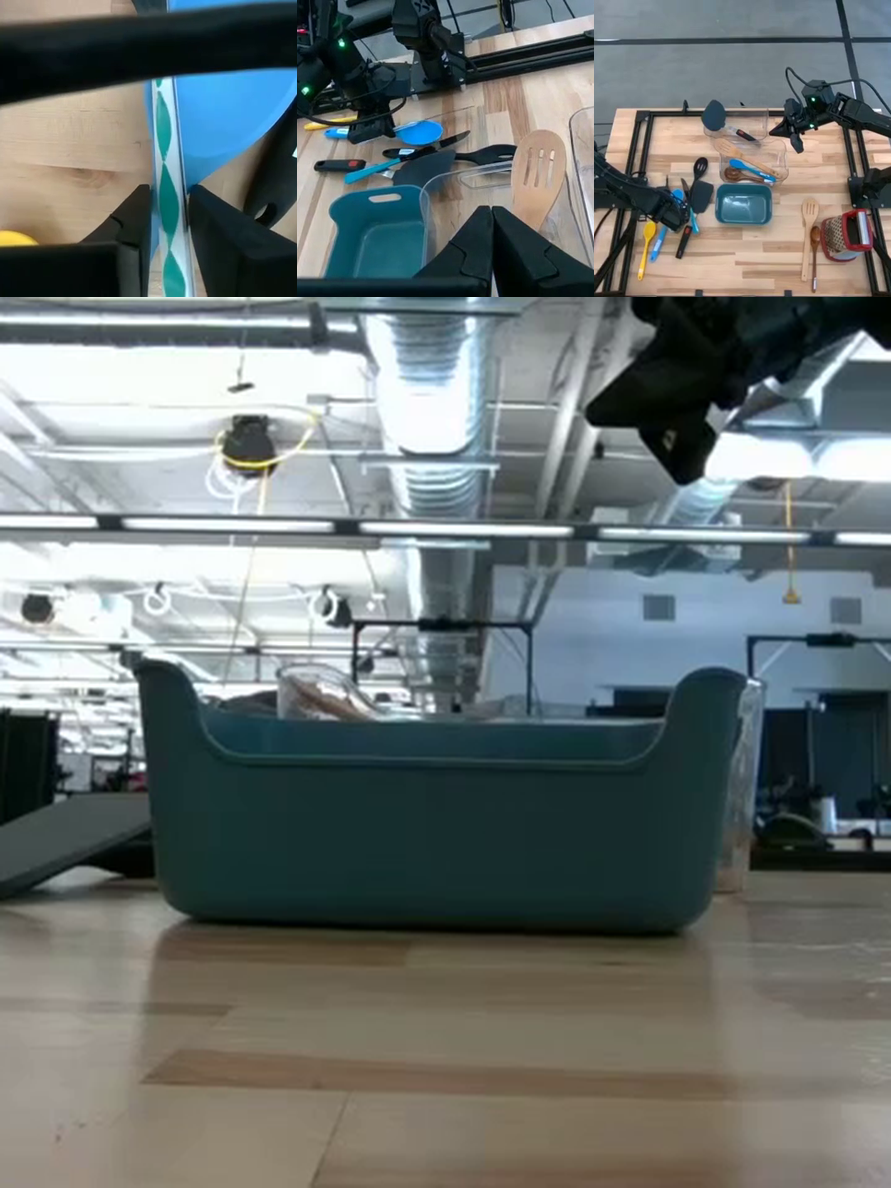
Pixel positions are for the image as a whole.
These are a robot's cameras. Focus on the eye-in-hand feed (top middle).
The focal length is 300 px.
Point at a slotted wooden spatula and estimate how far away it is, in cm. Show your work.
Pixel: (537, 175)
Endpoints: (512, 170), (561, 186)
Size in the image = √((561 − 512)² + (186 − 170)²) = 52 px
Physical size ≈ 5.6 cm
Distance = focal length × physical size / size in the image = 300 × 5.6 / 52 = 32.3 cm
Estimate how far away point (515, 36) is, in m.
0.704
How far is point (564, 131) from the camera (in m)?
0.502
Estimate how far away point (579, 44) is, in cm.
62.4
